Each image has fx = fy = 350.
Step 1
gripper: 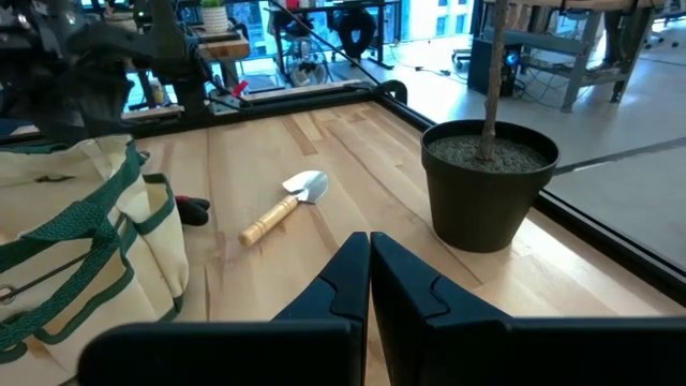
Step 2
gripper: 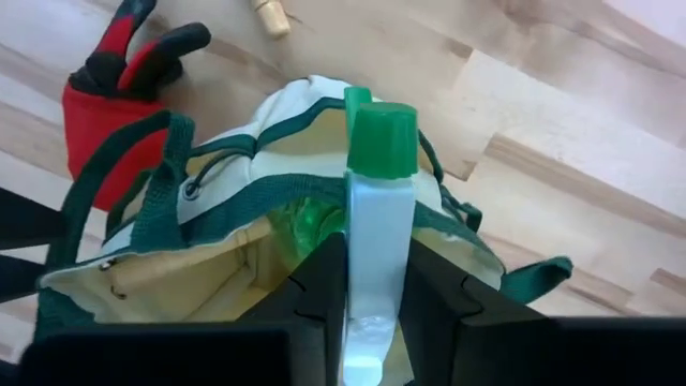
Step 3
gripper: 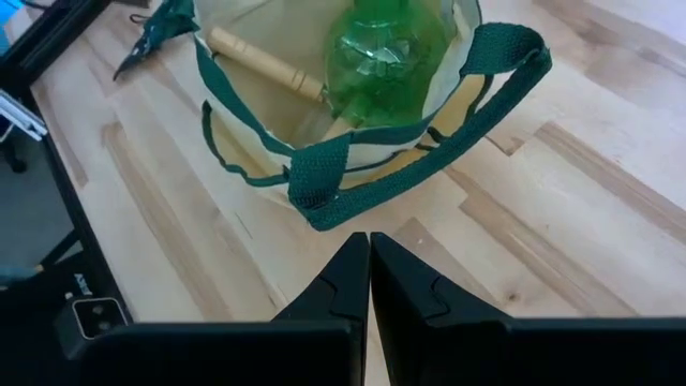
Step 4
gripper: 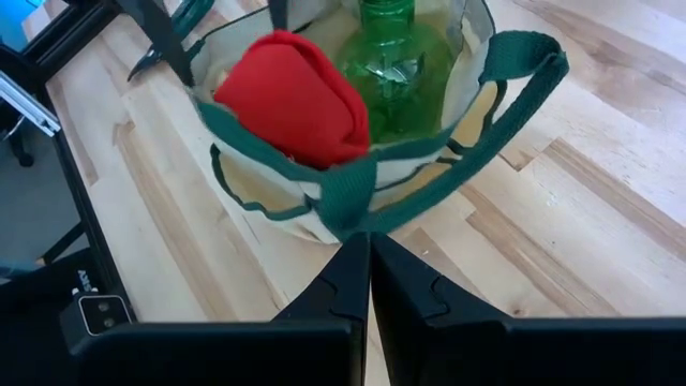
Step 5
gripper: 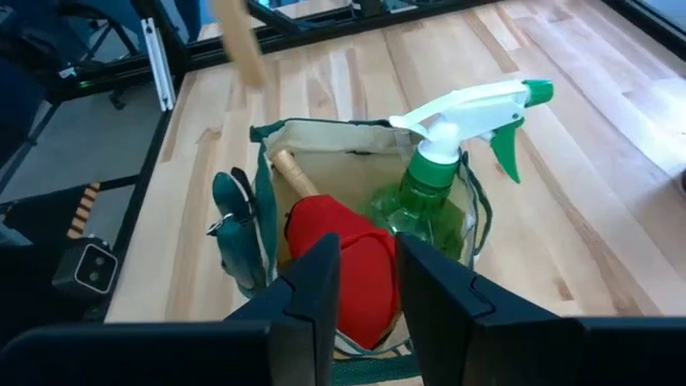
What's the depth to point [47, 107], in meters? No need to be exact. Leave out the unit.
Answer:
2.41
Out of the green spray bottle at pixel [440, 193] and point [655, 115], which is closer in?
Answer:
green spray bottle at pixel [440, 193]
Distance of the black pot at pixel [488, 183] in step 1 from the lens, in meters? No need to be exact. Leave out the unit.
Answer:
0.29
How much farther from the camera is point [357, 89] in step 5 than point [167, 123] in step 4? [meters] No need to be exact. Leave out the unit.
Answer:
0.10
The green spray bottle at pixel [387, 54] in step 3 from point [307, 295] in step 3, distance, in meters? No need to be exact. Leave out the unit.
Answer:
0.20
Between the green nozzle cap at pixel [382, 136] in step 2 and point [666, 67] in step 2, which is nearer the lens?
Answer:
green nozzle cap at pixel [382, 136] in step 2
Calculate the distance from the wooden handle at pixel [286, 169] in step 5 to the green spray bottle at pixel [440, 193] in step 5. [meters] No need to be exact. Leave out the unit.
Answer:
0.12
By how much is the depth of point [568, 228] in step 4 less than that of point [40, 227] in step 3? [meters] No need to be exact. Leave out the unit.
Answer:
1.42
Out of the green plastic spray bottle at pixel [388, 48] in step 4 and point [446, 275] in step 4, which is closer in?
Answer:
green plastic spray bottle at pixel [388, 48] in step 4
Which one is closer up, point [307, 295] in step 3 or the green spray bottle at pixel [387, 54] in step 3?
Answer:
point [307, 295] in step 3
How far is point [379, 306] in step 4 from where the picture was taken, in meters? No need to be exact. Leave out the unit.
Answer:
0.09
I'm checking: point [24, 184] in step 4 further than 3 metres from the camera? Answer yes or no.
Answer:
No.
